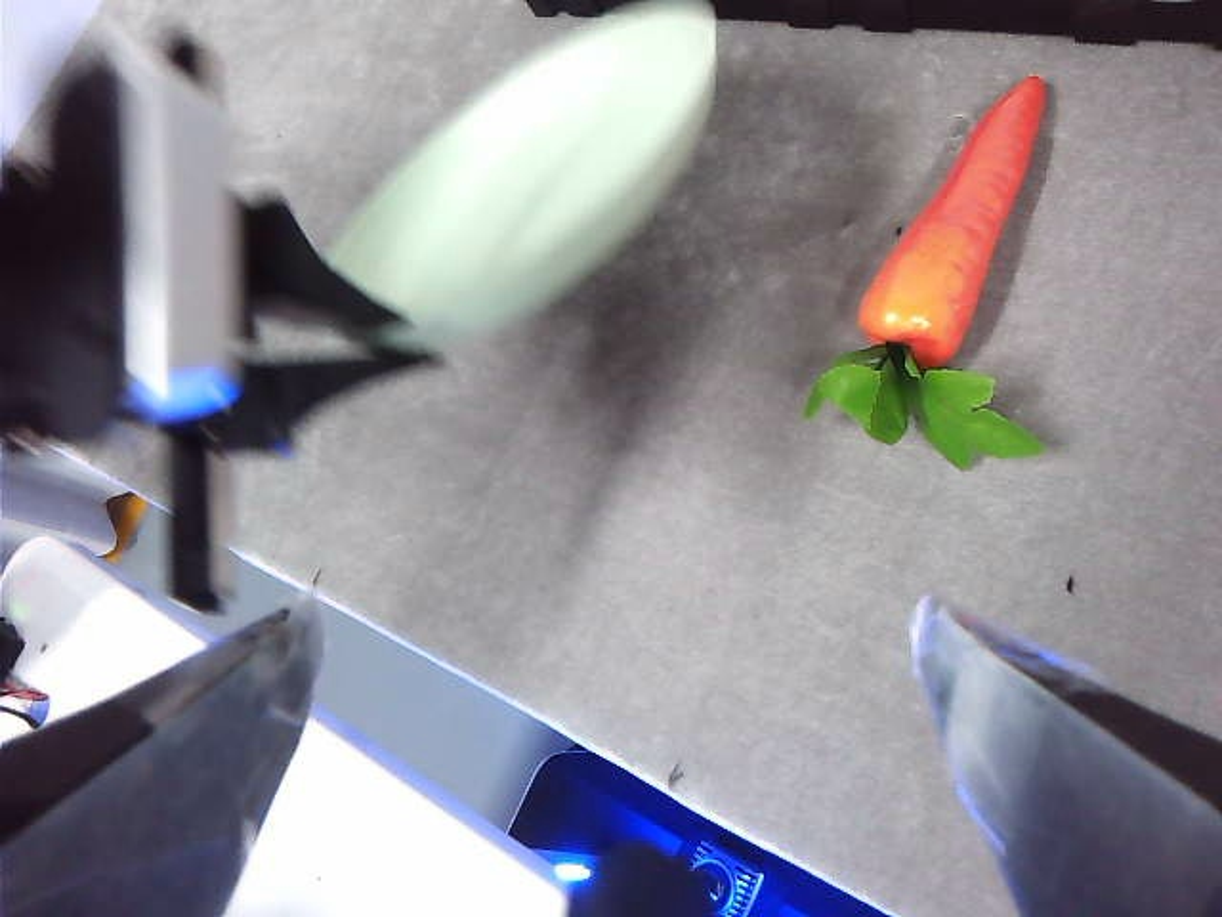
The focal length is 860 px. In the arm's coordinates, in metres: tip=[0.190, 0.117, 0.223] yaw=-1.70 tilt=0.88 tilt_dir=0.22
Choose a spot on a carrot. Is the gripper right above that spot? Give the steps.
Carrot: at (949, 237)
Spot straight below the gripper: (842, 763)
Offset right in the picture ≈ 0.066 m
Offset up in the picture ≈ 0.185 m
Picture right, in the arm's axes = (cos(yaw), sin(yaw)) = (cos(-1.70), sin(-1.70)) = (-0.129, -0.992)
Picture up, in the arm's axes = (-sin(yaw), cos(yaw)) = (0.992, -0.129)
Move = offset right · picture right + offset up · picture up = 0.066 · (-0.129, -0.992) + 0.185 · (0.992, -0.129) = (0.175, -0.089) m
Goal = tip + move = (0.190, 0.117) + (0.175, -0.089) = (0.365, 0.028) m
Length of the move = √(0.175² + (-0.089)²) = 0.196 m
Lined up (within 0.02 m)? 0.196 ≥ 0.02, so no
